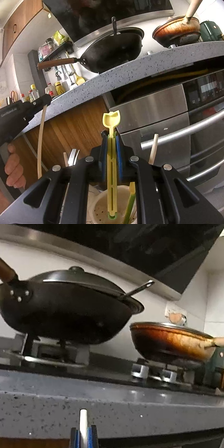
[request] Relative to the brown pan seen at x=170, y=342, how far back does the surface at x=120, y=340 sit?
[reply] 32.3 cm.
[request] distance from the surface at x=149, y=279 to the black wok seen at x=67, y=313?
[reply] 63.6 cm.
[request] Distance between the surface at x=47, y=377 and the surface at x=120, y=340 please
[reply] 68.1 cm.
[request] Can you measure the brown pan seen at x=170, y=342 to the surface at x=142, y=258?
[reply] 43.2 cm.
